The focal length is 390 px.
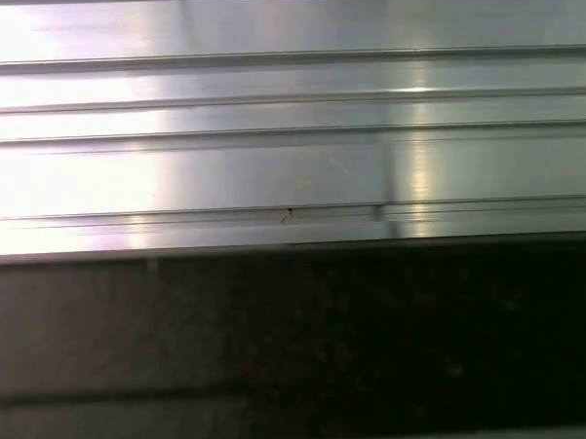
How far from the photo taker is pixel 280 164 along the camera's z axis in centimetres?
20.1

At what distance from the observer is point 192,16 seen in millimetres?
199

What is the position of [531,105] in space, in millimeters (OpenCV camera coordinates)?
(125, -60, 200)

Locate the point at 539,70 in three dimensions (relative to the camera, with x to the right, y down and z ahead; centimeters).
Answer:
(12.9, -7.8, 20.0)

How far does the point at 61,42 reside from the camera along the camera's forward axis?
0.645 ft

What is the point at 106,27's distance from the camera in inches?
7.76

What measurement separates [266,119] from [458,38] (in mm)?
108

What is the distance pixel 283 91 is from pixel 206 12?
0.189 feet

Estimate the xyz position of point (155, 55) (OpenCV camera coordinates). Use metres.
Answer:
(-0.070, -0.084, 0.198)

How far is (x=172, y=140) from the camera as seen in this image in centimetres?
20.0

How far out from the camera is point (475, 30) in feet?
0.65

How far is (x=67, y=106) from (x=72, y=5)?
0.170 feet

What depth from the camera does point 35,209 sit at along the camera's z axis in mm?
197

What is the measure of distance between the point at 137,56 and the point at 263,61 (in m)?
0.06

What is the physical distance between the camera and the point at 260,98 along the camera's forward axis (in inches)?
7.82

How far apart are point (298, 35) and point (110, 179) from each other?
12.2 cm

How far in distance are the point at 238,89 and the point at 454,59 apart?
0.372ft

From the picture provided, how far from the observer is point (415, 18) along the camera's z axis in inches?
7.85
